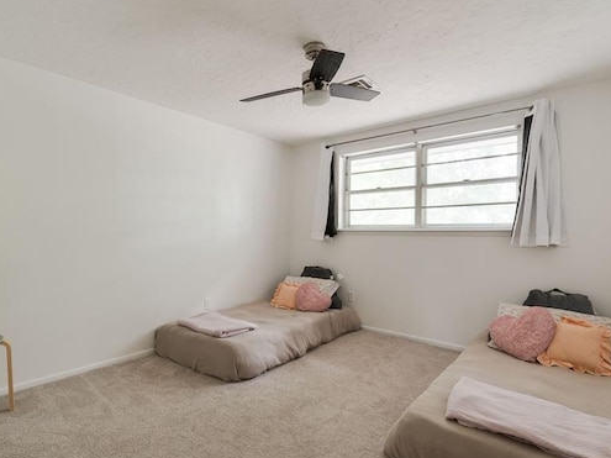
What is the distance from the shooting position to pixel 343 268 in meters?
4.47

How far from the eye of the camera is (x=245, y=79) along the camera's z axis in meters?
2.79

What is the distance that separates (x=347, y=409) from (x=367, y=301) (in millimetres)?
1960

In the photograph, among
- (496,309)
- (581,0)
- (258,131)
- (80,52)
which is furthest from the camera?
(258,131)

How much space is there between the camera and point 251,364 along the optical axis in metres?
2.78

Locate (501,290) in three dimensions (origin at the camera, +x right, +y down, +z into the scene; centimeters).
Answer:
(187, 60, 342)

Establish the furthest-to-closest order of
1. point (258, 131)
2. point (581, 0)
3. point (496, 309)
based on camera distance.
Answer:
point (258, 131) → point (496, 309) → point (581, 0)

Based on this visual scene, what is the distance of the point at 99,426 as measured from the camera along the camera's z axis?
2.02 m

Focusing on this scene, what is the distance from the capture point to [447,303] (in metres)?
3.70

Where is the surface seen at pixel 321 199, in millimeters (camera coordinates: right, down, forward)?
(194, -387, 4556)

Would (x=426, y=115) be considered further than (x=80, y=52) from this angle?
Yes

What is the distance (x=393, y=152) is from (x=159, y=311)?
10.5 ft

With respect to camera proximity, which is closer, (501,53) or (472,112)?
(501,53)

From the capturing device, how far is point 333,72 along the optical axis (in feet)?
7.29

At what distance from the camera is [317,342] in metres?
3.57

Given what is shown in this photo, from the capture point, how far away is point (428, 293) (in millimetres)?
3814

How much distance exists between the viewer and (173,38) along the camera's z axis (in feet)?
7.22

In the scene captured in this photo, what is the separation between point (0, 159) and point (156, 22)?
1546 millimetres

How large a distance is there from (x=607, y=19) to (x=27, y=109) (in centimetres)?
390

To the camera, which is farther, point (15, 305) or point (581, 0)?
point (15, 305)

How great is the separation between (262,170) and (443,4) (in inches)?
117

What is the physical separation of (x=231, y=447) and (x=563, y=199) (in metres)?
3.30

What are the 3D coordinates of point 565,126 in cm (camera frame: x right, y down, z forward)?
(225, -89, 317)
